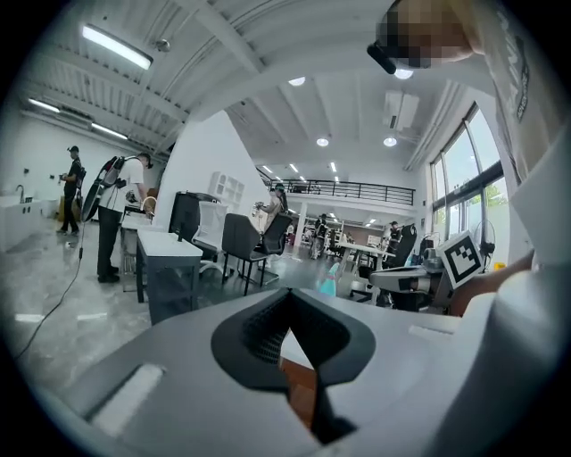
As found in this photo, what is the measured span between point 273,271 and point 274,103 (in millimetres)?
6644

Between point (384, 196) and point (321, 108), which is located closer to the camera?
point (321, 108)

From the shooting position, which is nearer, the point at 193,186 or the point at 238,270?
the point at 238,270

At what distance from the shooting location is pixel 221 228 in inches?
57.78

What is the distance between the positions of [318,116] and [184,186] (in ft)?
20.16

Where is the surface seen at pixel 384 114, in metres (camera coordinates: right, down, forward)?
(3.264, -3.775, 3.175)

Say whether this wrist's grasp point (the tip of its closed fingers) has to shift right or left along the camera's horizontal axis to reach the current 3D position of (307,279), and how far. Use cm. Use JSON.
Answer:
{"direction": "right", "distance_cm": 31.5}

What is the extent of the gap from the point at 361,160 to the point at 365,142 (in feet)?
2.94

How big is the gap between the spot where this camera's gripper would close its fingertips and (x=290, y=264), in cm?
294.6

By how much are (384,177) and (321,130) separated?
12.725 ft

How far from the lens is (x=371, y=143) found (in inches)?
206.19

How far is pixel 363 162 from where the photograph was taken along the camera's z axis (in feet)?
19.18

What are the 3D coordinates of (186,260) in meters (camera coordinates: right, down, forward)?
(-0.708, 0.237, 0.787)

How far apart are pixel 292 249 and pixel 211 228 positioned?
3.89 meters

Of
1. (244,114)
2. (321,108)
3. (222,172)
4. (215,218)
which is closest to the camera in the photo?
(215,218)

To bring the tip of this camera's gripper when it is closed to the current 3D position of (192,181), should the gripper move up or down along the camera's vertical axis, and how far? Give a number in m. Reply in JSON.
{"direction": "up", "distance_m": 1.020}

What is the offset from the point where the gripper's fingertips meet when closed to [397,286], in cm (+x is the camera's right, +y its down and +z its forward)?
(16.5, 4.2, 5.9)

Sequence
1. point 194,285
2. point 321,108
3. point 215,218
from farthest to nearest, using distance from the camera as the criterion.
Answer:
1. point 321,108
2. point 215,218
3. point 194,285

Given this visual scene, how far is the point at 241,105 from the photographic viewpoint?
185.14 inches

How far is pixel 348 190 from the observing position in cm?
614.5

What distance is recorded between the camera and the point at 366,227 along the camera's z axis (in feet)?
24.12

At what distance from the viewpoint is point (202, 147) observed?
2515 millimetres

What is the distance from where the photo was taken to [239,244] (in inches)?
48.69

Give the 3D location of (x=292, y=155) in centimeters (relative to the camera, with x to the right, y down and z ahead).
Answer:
(21.1, -394.7, 704.6)

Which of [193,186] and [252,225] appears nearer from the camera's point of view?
[252,225]

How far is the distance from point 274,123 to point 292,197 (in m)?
3.89

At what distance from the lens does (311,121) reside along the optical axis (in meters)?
5.45
